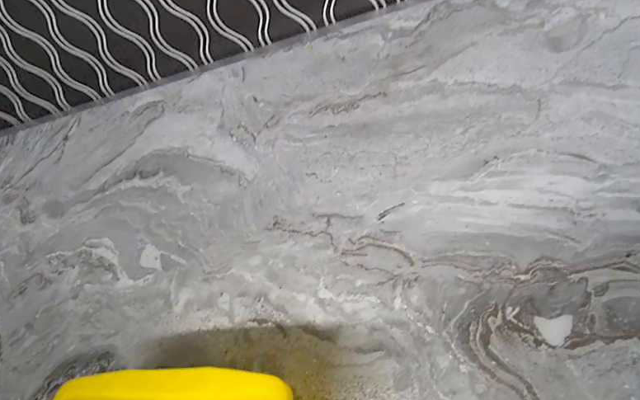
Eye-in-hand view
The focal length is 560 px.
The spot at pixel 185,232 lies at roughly 51 cm from the camera.
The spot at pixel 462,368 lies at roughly 32 cm from the camera.
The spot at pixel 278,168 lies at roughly 50 cm from the camera.
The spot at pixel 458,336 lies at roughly 33 cm from the camera.
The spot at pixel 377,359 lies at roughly 35 cm from the camera.
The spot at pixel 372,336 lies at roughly 36 cm from the camera.
